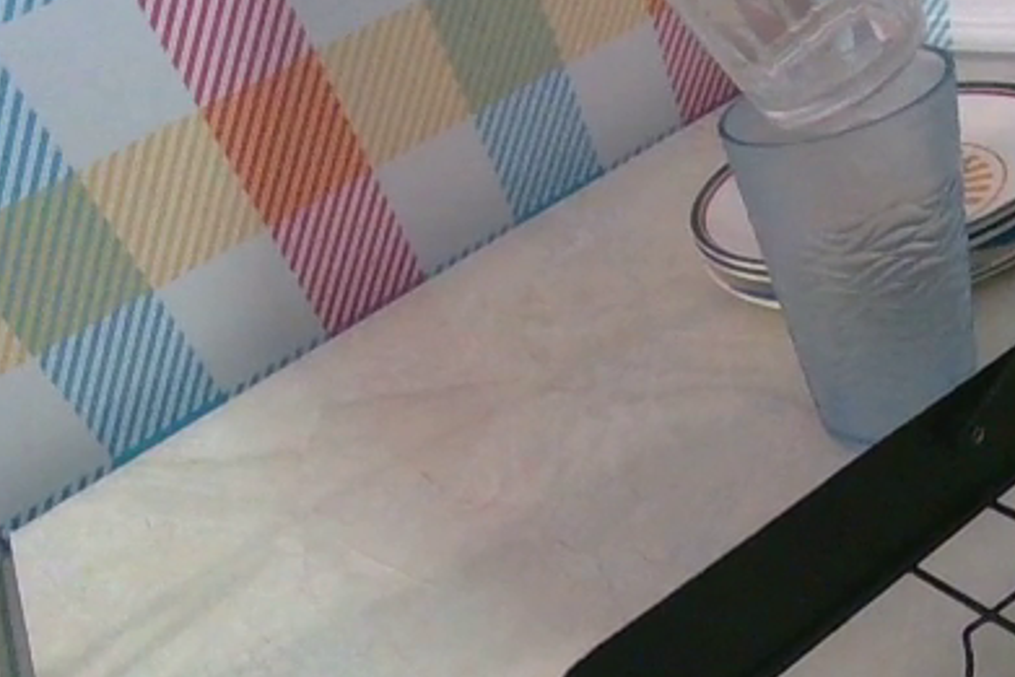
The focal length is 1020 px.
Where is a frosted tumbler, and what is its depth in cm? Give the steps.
Position in the image: (857, 206)
Edges: (771, 280), (963, 226)
Size in pixels = sqrt((963 - 771)^2 + (280 - 226)^2) = 199 px
Physical size ≈ 7.1 cm
Depth = focal length * physical size / size in pixels = 1020 * 7.1 / 199 = 36.4 cm
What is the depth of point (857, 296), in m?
0.367
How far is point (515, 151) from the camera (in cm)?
79.2
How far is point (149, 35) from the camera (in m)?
0.631
